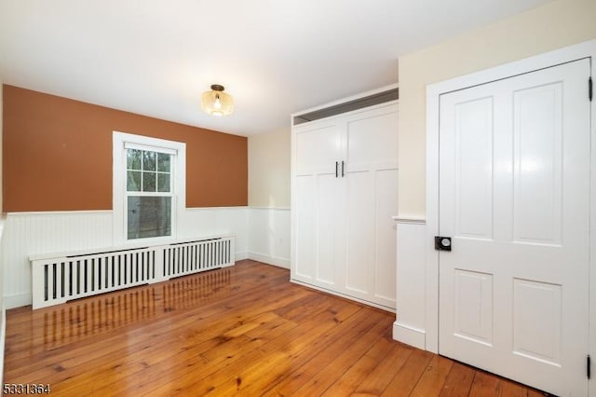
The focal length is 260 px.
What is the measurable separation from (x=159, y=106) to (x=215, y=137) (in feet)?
4.22

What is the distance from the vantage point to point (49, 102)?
3.09 metres

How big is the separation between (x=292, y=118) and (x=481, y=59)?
2.37 metres

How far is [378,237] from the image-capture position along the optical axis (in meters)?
2.96

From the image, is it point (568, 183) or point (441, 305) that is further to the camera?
point (441, 305)

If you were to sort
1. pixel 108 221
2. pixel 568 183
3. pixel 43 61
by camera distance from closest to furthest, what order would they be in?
pixel 568 183, pixel 43 61, pixel 108 221

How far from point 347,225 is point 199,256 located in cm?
257

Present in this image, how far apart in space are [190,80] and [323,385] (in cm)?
296

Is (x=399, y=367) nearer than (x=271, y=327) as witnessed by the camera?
Yes

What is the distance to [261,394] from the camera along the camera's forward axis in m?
1.65

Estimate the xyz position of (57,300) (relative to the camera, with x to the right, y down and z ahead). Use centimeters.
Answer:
(-276, 117, 300)

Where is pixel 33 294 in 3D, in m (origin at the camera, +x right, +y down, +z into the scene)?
(-2.89, 1.05, 2.87)

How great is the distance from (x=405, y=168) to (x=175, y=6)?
206 centimetres

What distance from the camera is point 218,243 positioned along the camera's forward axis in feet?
14.9

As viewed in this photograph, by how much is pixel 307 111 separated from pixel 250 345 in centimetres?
289

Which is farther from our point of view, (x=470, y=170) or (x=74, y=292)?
(x=74, y=292)

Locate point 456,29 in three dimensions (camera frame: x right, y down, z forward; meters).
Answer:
(1.16, -1.23, 1.91)

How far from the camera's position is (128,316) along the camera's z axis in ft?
8.96

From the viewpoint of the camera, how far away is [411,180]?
2238mm

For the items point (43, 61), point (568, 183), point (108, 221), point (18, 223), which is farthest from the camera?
point (108, 221)

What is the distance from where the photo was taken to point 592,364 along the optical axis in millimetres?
1534

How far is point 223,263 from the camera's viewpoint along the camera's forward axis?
4.61 m

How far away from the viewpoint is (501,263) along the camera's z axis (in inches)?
71.8
